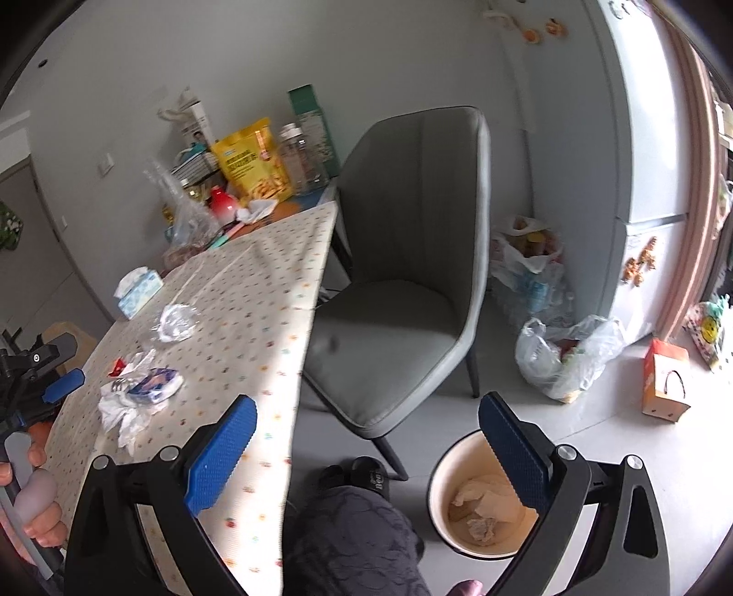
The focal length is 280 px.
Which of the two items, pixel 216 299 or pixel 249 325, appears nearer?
pixel 249 325

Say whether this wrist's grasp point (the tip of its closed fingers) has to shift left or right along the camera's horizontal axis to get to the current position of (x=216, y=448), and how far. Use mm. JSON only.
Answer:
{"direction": "left", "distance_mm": 49}

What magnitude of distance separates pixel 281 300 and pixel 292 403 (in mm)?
137

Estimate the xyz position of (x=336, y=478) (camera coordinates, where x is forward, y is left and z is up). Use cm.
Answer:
(80.1, 9.9, -53.2)

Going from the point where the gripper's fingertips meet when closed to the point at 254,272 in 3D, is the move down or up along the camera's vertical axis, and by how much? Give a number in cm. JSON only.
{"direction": "up", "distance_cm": 10.5}

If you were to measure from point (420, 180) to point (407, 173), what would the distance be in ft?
0.144

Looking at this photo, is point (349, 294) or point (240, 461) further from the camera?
point (349, 294)

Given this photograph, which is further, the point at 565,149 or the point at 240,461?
the point at 565,149

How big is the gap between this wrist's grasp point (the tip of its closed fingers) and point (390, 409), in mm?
415

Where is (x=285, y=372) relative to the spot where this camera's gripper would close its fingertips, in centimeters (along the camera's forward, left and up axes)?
(12.2, 7.7, -1.8)

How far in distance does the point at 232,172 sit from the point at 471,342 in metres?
0.838

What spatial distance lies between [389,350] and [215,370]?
41.7 centimetres

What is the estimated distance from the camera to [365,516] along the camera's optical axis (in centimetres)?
25.2

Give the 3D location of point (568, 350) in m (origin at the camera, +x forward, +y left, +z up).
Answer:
(0.809, -0.718, -0.130)

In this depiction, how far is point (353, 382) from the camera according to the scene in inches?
23.19

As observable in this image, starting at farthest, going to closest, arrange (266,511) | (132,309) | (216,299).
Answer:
(132,309)
(216,299)
(266,511)

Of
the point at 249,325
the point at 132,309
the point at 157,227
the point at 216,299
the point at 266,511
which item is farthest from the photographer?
the point at 157,227

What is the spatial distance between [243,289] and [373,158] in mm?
513

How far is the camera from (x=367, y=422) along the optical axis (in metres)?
0.509

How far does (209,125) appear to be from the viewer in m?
0.765

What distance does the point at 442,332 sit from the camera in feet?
2.023

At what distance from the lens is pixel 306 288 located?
342 mm

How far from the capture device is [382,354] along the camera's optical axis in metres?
0.623

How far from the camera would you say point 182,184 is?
70.7 cm

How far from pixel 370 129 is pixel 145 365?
77.6 centimetres

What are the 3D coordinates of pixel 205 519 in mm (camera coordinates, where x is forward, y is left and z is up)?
(140, 119, -151)

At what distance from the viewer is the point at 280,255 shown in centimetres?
44.7
